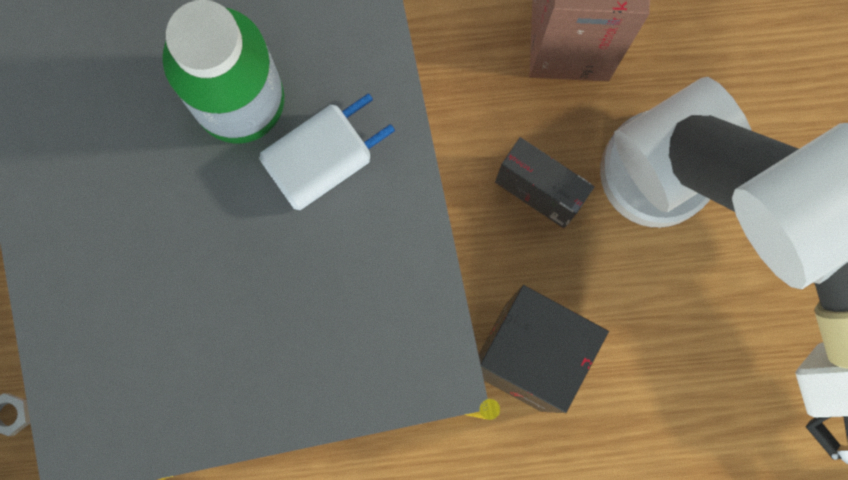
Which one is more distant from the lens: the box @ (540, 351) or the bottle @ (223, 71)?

box

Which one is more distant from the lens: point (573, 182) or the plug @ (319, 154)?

point (573, 182)

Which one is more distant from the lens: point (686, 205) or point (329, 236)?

point (686, 205)

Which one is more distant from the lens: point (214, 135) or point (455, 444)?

point (455, 444)

